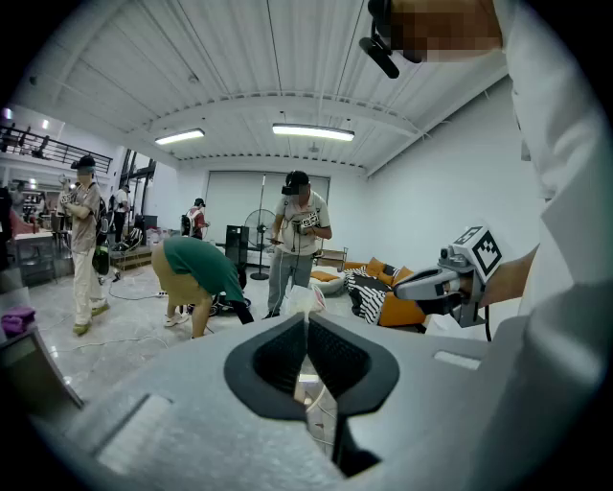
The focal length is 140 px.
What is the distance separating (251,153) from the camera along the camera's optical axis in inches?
134.56

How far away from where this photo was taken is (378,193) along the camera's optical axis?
3.147 metres

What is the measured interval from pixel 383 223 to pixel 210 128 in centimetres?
414.6

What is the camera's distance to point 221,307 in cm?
150.7

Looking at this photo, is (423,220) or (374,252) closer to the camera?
(423,220)

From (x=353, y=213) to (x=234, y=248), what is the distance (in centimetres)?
314.8

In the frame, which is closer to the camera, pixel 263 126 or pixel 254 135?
pixel 263 126

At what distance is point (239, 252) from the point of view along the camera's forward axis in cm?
308.2

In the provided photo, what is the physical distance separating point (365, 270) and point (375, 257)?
40.1 centimetres

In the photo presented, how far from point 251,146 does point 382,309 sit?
4121mm

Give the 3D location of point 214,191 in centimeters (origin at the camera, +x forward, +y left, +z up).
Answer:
(383.4, 276.9, 154.3)

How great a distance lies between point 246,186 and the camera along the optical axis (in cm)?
386.8

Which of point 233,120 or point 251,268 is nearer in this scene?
point 233,120

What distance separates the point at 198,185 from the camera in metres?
3.587

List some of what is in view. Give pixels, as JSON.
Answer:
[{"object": "pale tea bag", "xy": [304, 299]}]

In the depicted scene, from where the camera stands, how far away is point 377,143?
7.675 ft

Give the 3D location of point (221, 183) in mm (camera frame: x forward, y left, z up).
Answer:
(3828, 2515, 1762)

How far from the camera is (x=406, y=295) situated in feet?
0.656
